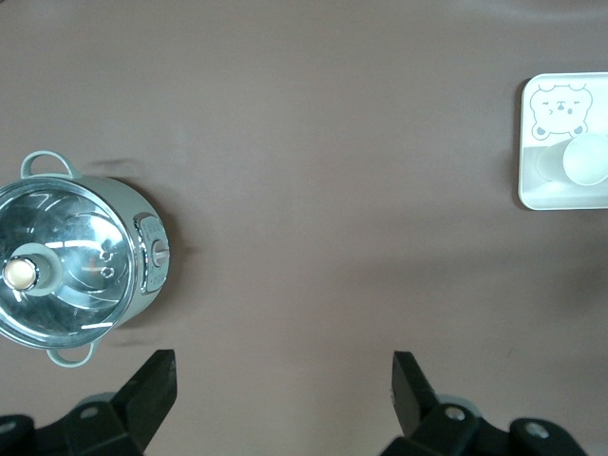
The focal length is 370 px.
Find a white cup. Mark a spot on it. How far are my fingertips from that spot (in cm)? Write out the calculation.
Where the fingertips would meet: pixel (283, 371), depth ≈ 16.4 cm
White cup: pixel (577, 161), depth ≈ 53.2 cm
Ahead = object depth − fingertip depth = 53.2 − 16.4 = 36.8 cm
Right of the fingertips ≈ 40.4 cm
Down from the fingertips ≈ -16.6 cm
Total distance = √(ahead² + right² + down²) = √(36.8² + 40.4² + (-16.6)²) = 57.1 cm
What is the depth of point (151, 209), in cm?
58.9
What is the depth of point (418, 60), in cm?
60.0
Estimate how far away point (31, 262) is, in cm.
45.1
